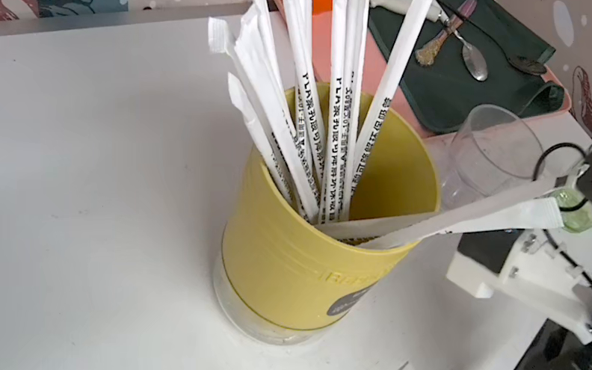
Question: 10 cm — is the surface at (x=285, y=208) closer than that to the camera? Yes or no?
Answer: No.

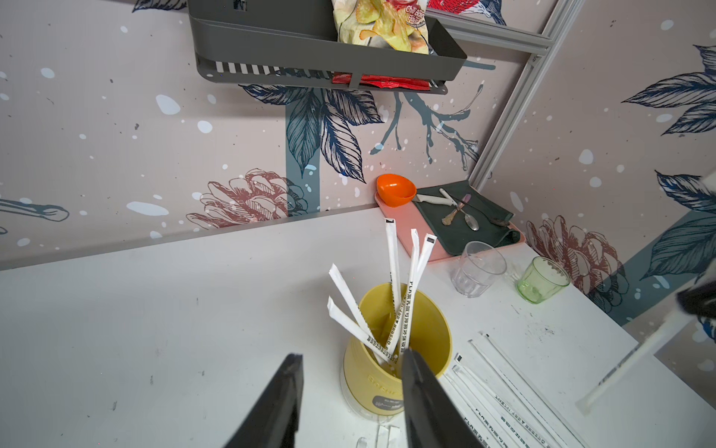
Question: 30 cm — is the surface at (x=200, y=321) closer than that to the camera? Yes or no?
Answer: No.

